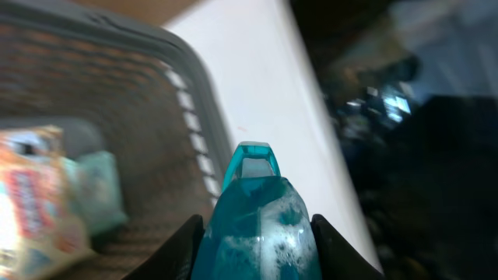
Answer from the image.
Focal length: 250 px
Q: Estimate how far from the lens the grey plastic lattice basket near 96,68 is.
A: 310 mm
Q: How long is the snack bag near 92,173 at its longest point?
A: 130 mm
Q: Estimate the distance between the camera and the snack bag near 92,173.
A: 415 mm
